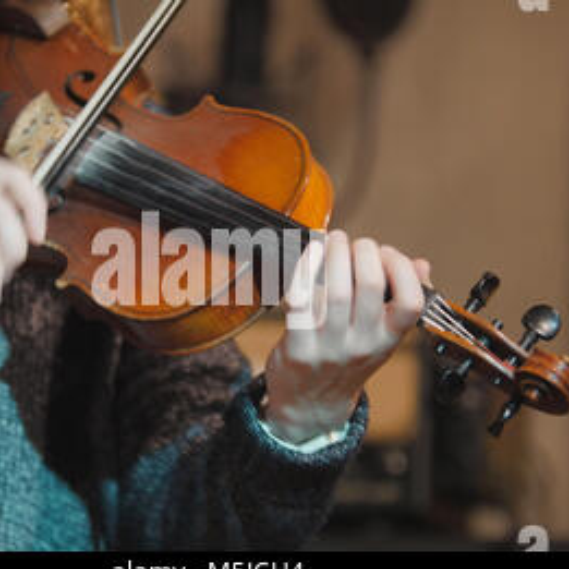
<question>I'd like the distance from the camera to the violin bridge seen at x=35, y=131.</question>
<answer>~78.3cm.</answer>
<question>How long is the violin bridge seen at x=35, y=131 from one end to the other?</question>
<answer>~4.2cm.</answer>
